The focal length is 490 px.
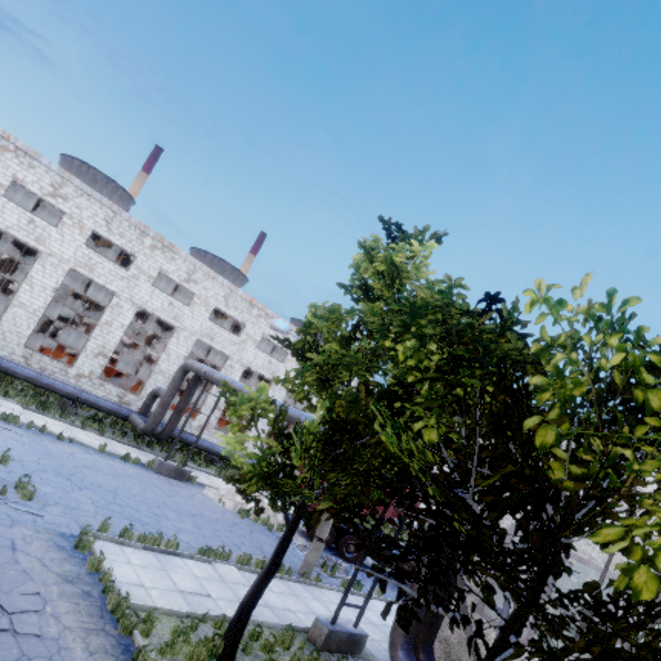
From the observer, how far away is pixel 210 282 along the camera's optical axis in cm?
3309

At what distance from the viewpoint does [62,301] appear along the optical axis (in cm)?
4370

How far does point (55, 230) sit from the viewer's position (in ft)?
87.8

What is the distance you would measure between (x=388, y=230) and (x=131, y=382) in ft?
90.6

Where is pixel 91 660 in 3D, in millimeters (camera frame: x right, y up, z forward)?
(-3950, -5453, 7667)

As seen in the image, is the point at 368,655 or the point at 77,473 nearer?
the point at 368,655

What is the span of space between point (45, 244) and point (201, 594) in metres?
22.3

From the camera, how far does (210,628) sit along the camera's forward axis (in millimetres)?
10684

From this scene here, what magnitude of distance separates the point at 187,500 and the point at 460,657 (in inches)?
477

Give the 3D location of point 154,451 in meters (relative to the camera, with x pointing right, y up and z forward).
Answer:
(-9.69, -6.70, 26.16)

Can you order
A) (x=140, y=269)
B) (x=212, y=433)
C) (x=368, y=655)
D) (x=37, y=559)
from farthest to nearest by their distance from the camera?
1. (x=212, y=433)
2. (x=140, y=269)
3. (x=368, y=655)
4. (x=37, y=559)

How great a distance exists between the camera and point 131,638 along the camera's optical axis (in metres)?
8.78

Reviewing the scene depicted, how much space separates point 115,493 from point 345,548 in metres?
12.0

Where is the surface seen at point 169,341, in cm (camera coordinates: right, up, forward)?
(-1067, -80, 3188)

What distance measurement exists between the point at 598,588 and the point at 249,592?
6903mm

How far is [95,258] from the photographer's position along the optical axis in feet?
92.8

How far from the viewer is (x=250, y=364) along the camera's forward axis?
36009 mm

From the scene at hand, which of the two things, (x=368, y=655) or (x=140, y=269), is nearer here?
(x=368, y=655)

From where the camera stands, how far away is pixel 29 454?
51.6 feet

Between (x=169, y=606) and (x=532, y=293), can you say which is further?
(x=169, y=606)

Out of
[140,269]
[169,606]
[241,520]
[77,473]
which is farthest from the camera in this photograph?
[140,269]

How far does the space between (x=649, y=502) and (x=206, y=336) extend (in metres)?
31.3

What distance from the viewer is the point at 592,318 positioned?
4184 mm
